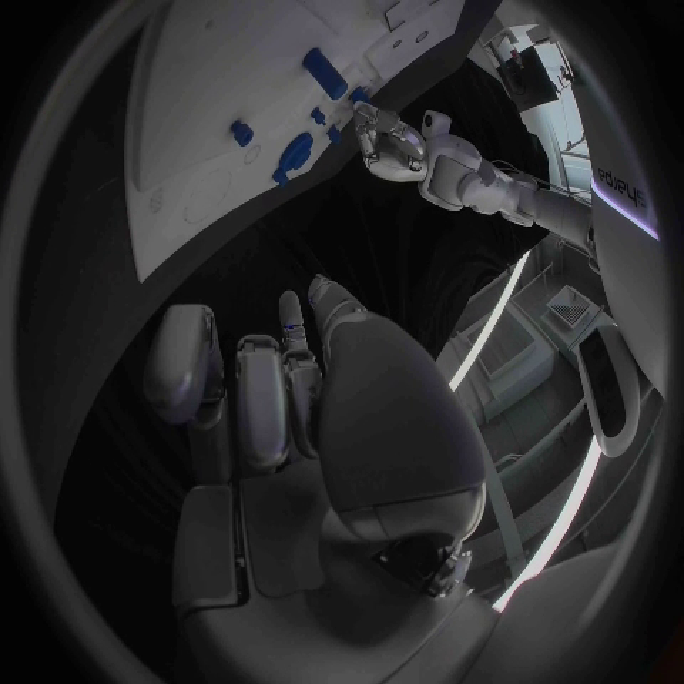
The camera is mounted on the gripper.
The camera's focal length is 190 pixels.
the surface at (451, 369)–the surface at (338, 231) distance: 196.8cm
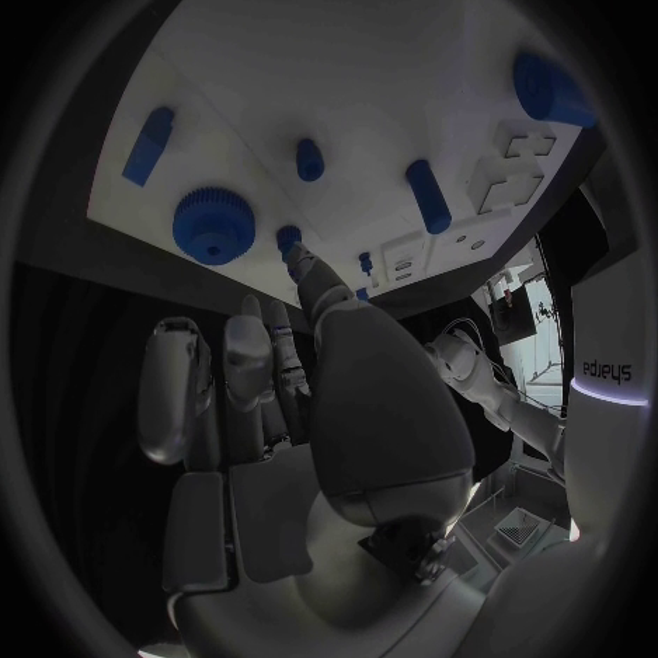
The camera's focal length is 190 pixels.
the surface at (427, 208)–the surface at (393, 199) distance: 3.7cm
